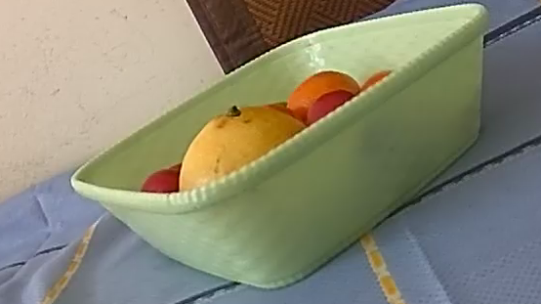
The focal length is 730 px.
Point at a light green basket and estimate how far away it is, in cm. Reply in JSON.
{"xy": [301, 203], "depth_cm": 26.1}
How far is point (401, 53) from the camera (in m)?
0.367
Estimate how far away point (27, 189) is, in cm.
54.9
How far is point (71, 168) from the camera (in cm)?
57.1
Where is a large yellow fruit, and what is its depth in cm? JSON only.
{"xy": [235, 137], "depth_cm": 28.2}
